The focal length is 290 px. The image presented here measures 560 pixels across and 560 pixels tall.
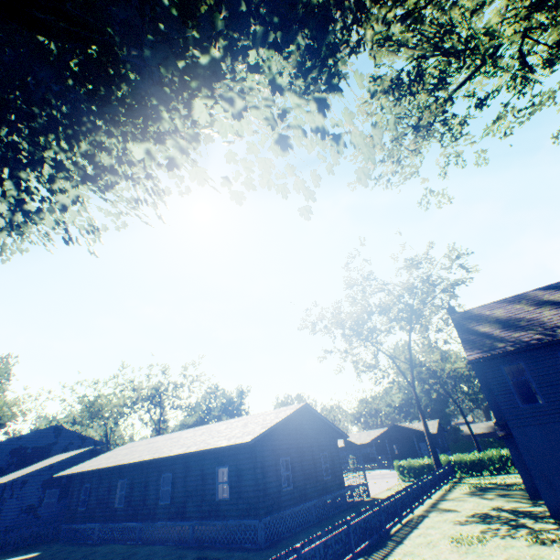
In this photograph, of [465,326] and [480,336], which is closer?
[480,336]

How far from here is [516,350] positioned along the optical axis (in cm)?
1475

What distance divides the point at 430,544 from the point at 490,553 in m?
2.27

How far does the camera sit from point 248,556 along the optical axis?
13.1 m

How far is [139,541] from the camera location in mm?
18707

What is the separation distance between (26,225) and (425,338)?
128 feet

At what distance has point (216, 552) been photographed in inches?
572

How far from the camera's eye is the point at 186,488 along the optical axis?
710 inches

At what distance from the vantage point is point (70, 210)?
11.2 meters

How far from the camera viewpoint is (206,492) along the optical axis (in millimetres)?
17057

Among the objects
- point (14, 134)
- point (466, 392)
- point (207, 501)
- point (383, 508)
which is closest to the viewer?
point (14, 134)

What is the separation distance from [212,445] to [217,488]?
7.90 ft

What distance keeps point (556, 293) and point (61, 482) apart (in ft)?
138

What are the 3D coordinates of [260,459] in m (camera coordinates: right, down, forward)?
(-1.06, 9.84, 16.12)

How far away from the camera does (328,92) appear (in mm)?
8641

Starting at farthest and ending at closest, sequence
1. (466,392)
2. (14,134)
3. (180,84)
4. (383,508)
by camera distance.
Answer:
(466,392) > (383,508) > (14,134) > (180,84)

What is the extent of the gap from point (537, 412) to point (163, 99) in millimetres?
19621

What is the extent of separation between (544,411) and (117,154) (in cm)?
2124

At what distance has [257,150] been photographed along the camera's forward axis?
8.08 meters

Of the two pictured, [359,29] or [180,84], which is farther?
[359,29]

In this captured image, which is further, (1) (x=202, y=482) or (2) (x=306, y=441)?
(2) (x=306, y=441)

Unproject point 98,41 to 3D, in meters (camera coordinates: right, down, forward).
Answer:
(-4.37, -5.74, 7.11)

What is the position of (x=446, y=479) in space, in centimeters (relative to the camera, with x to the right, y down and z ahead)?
(1515, 1802, 2633)
